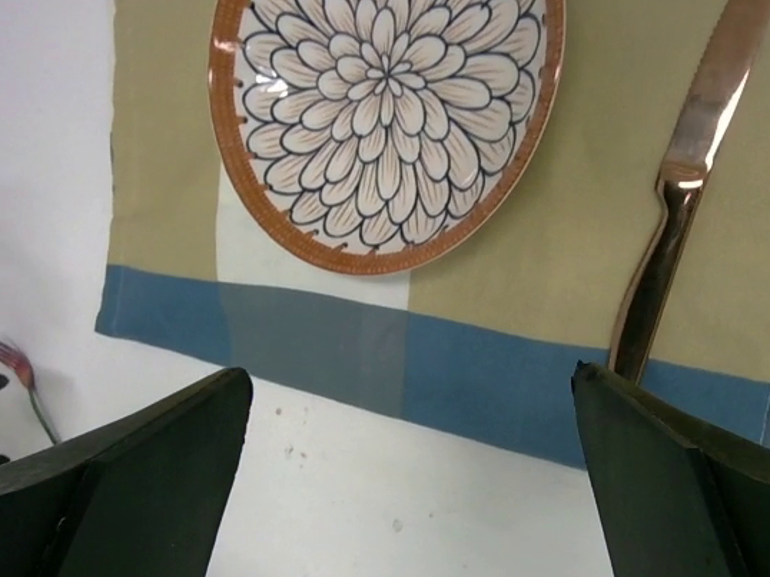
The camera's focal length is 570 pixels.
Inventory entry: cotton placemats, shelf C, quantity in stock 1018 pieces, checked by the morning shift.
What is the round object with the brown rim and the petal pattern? It is a decorated plate.
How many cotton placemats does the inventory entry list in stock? 1018 pieces
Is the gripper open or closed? The gripper is open, with a wide gap between its two dark fingers.
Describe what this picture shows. Two dark gripper fingers reach over a white surface where a patterned plate and a shiny metal knife lie on a tan, white and blue cloth, with part of a fork at the left edge.
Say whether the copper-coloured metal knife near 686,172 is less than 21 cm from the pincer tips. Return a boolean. true
